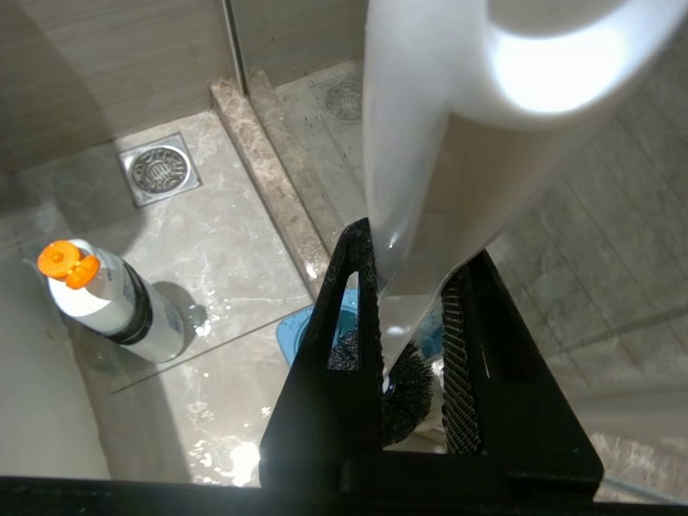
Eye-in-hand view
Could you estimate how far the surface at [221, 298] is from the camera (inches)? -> 25 inches
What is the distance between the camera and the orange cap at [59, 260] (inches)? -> 15 inches
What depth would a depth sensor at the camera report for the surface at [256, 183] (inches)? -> 27 inches
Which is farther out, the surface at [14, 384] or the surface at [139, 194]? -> the surface at [139, 194]
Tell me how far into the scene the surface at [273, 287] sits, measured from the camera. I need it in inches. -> 26 inches
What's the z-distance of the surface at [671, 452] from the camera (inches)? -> 23 inches
